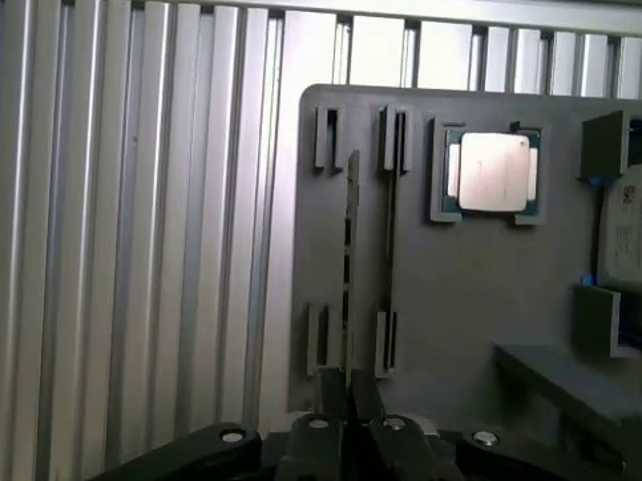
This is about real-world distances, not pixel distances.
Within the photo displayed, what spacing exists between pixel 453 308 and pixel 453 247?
34 mm

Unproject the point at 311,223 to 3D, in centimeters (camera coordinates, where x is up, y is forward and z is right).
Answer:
(0.9, 29.3, -0.5)

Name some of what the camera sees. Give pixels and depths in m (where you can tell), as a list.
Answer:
- square silver chip (492,170): 0.283 m
- holder (461,294): 0.297 m
- ram (352,227)

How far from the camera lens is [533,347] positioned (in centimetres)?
29.7

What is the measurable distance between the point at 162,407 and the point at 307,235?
12.8 centimetres

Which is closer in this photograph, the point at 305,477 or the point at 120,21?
the point at 305,477

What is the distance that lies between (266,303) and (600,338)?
177mm

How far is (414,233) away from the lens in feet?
0.965

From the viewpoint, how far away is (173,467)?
0.090m

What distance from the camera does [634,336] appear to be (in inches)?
10.43

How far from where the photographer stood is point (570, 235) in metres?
0.300

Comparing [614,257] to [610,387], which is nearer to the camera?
[610,387]

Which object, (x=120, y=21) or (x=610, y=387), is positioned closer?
(x=610, y=387)

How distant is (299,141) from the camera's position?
0.292m

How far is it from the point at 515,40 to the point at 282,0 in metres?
0.137

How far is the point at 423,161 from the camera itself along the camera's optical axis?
293 mm

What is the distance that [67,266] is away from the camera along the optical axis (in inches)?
11.43

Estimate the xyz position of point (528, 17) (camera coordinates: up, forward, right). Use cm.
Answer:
(12.9, 30.5, 12.0)
